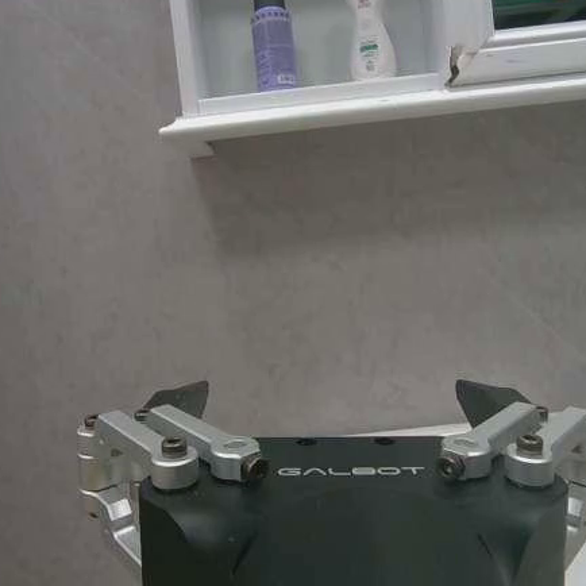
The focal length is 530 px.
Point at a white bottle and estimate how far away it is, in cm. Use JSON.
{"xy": [374, 58], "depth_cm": 56.1}
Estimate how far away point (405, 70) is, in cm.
64.3
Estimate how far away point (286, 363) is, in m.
0.67
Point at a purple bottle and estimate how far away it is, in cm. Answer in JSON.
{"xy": [272, 19], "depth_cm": 56.2}
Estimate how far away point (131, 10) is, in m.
0.65
